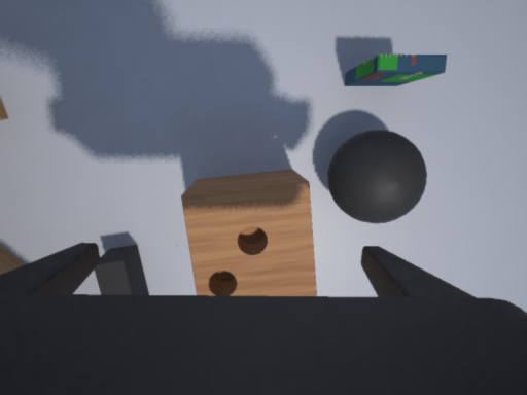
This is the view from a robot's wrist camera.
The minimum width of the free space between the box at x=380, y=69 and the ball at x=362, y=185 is 2.8 cm.
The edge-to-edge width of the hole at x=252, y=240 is 1.6 cm.
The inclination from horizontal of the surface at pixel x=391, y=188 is 8°.
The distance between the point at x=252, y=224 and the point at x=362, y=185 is 6.3 cm.
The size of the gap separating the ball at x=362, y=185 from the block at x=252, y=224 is 1.7 cm.
